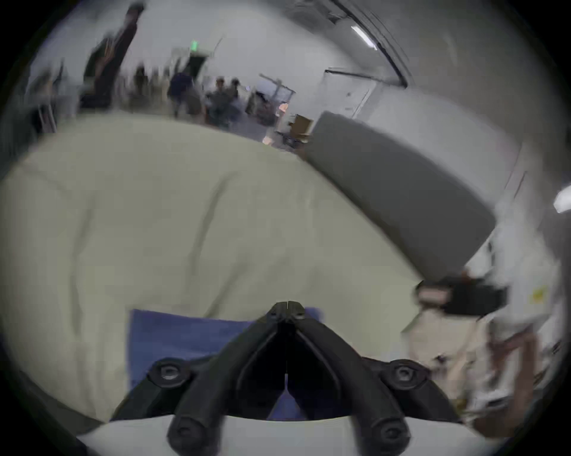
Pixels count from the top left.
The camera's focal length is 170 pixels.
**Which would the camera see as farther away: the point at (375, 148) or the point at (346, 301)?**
point at (375, 148)

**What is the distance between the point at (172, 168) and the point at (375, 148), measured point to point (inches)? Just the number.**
42.2

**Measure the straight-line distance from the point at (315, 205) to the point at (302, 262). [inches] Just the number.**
14.7

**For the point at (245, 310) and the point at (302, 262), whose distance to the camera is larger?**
point at (302, 262)

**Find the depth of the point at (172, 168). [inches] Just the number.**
20.6

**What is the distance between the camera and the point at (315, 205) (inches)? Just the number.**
28.0

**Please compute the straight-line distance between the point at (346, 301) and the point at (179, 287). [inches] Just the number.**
13.1

